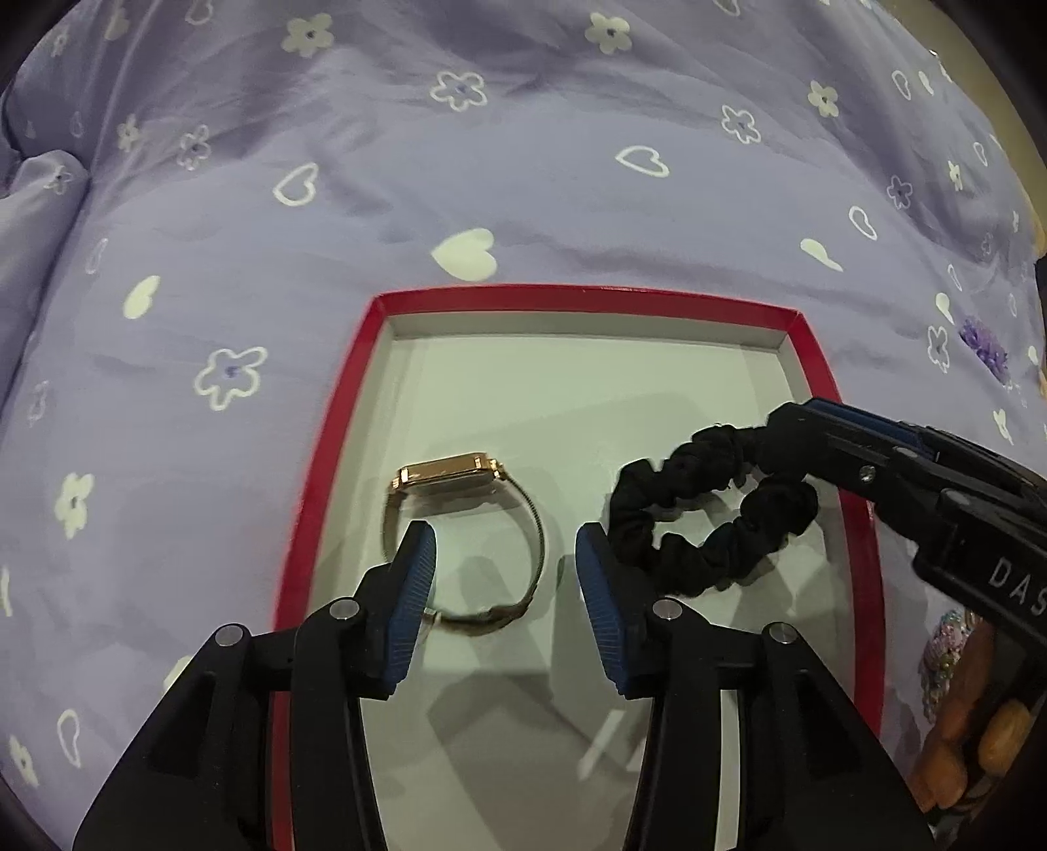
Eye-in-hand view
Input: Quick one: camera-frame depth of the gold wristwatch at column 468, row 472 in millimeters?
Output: Approx. 134mm.
